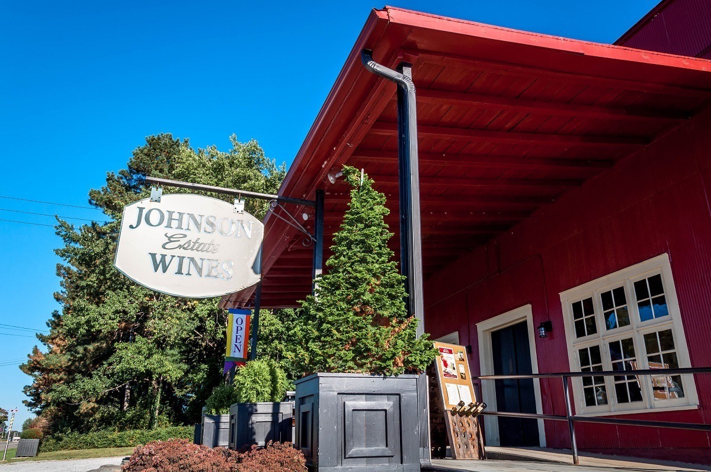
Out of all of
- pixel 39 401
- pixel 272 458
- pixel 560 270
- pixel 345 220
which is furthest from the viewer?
pixel 39 401

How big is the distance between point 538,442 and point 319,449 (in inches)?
222

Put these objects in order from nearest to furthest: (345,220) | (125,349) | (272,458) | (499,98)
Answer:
(272,458)
(345,220)
(499,98)
(125,349)

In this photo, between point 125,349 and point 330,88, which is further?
point 125,349

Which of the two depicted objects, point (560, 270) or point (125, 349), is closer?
point (560, 270)

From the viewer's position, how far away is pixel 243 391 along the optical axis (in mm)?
6527

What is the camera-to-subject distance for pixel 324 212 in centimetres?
792

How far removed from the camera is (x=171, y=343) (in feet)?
81.1

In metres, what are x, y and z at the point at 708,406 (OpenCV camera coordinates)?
(3.43, 1.66, 5.02)

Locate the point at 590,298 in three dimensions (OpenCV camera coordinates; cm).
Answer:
(311, 83, 685)

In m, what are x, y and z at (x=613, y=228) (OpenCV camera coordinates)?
(3.20, -0.09, 6.41)

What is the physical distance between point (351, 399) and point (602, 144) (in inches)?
174

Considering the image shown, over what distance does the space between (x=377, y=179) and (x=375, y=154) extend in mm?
805

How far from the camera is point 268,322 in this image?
23578 mm

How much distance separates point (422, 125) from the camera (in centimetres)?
555

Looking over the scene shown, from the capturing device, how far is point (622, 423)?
13.5 ft

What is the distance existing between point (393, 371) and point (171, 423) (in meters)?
26.2

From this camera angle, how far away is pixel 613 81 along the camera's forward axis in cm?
479

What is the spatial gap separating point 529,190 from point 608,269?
1494mm

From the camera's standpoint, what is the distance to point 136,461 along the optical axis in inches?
133

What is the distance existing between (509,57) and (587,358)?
167 inches

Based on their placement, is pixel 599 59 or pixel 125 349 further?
pixel 125 349

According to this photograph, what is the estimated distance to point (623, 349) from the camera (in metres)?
6.15
